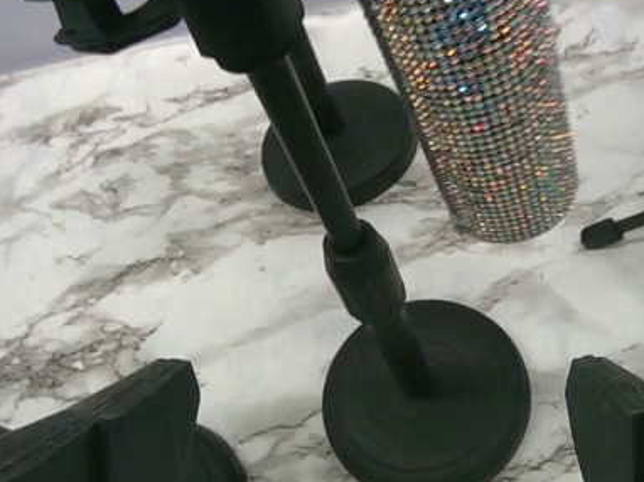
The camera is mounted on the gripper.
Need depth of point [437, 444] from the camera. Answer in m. 0.314
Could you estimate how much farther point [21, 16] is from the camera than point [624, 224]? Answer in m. 0.270
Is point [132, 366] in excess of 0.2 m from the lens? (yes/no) yes
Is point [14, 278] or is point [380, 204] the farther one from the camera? point [14, 278]
